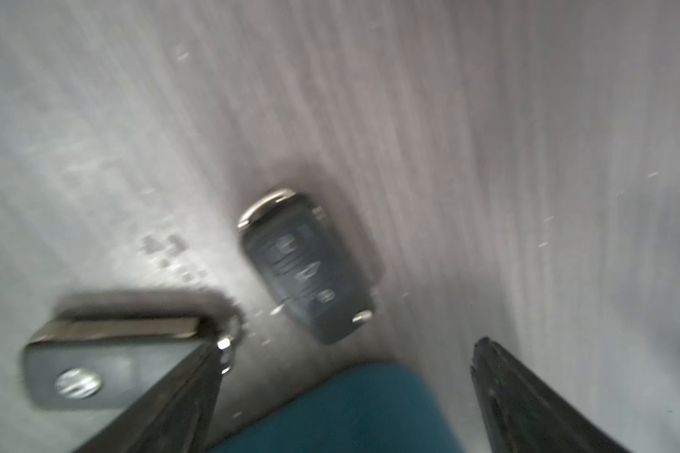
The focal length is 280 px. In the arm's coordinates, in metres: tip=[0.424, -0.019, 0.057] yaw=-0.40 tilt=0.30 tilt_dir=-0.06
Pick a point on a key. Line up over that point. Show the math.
Key: pixel (308, 263)
Where the gripper would land: (326, 309)
Error right in the picture ≈ -0.006 m
Error up in the picture ≈ 0.021 m
Picture right, in the arm's axes = (cos(yaw), sin(yaw)) = (cos(-0.40), sin(-0.40)) = (0.921, -0.389)
Picture up, in the arm's axes = (-sin(yaw), cos(yaw)) = (0.389, 0.921)
Move = error right × picture right + error up × picture up = -0.006 × (0.921, -0.389) + 0.021 × (0.389, 0.921) = (0.003, 0.022) m
New position = tip + move = (0.424, -0.019) + (0.003, 0.022) = (0.427, 0.003) m
Length of the move = √(0.003² + 0.022²) = 0.022 m
Lined up to begin with (within 0.02 m)? 0.022 ≥ 0.02, so no
